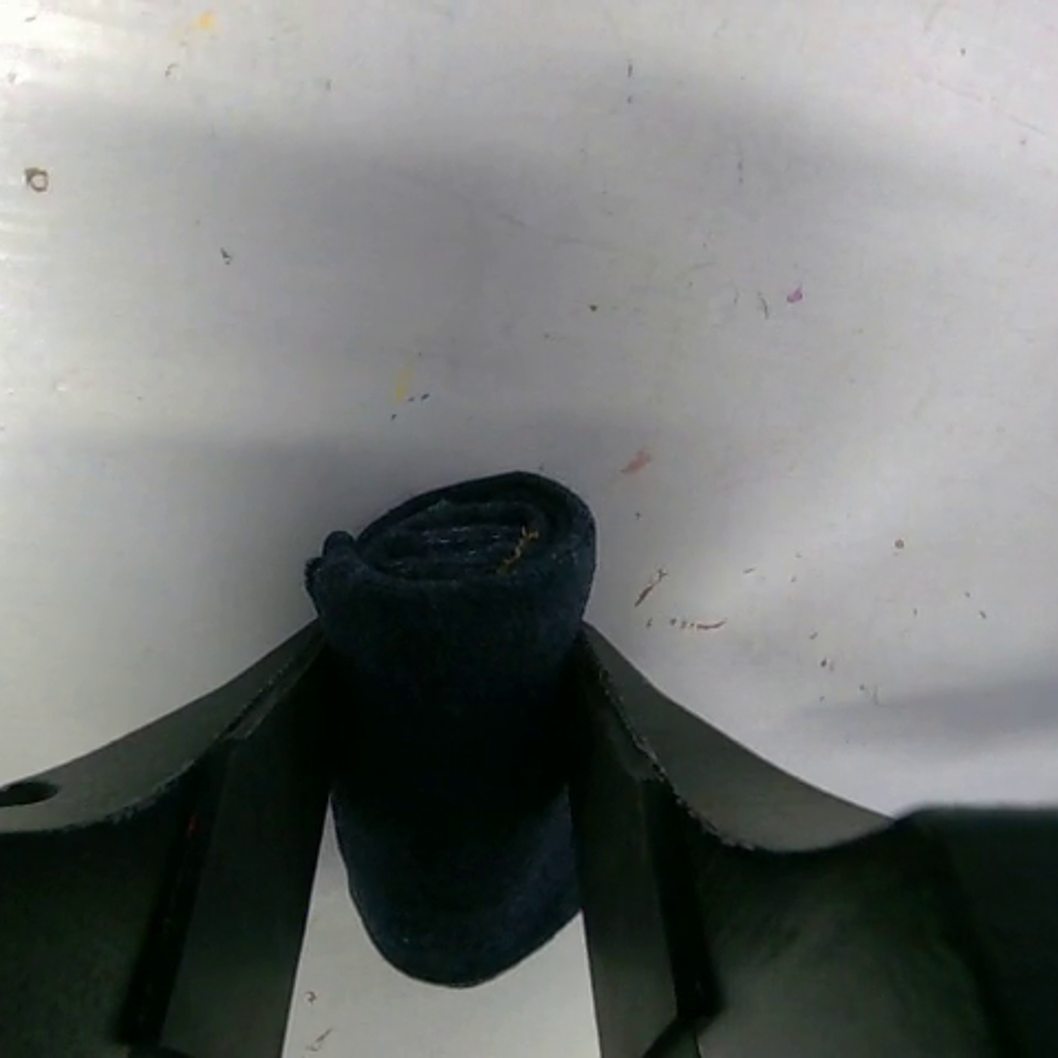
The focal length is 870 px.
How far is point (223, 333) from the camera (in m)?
0.125
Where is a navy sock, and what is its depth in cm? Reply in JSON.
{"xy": [455, 662], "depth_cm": 12.1}
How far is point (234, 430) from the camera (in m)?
0.132
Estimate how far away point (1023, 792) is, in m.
0.244
